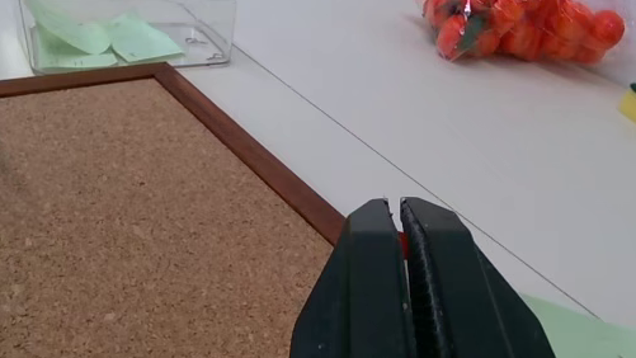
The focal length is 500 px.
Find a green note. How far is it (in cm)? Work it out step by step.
Position in the image: (139, 42)
Endpoints: (108, 23), (163, 58)
Apparent span = √((163 − 108)² + (58 − 23)²) = 65 px
Actual span ≈ 4.5 cm
Depth = focal length × actual span / apparent span = 500 × 4.5 / 65 = 34.6 cm
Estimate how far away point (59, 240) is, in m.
0.202
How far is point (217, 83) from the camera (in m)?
0.386
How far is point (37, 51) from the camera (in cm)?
33.2
